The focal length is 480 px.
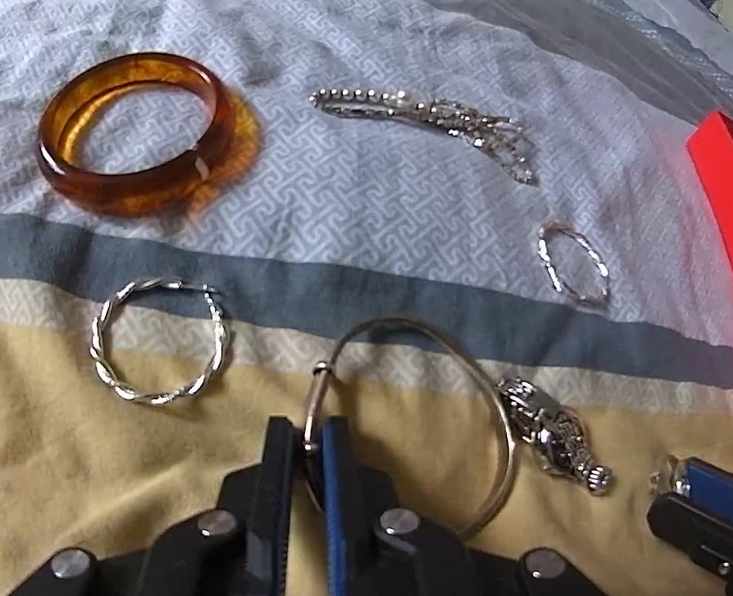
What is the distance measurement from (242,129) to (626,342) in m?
0.17

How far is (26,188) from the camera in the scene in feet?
0.42

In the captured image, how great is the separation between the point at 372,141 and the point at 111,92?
105 millimetres

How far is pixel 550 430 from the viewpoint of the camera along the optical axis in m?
0.14

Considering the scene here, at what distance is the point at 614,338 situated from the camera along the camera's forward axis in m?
0.17

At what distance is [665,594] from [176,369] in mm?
183

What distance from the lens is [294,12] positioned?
204 mm

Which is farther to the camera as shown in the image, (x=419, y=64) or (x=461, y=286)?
(x=419, y=64)

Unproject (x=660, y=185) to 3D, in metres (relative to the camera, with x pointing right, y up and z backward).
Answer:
(0.169, 0.063, -0.228)

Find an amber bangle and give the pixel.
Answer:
[130, 145]

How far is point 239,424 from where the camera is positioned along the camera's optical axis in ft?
0.39

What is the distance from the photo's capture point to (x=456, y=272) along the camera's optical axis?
157 millimetres

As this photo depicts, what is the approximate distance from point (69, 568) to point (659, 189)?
0.963ft

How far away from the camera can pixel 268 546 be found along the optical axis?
0.07 metres

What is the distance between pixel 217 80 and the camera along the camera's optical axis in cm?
15.9

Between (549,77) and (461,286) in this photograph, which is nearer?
(461,286)

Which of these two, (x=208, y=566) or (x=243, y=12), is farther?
(x=243, y=12)

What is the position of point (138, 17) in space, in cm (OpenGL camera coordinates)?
(-10.2, 13.3, -17.5)

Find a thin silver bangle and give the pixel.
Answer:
[506, 440]
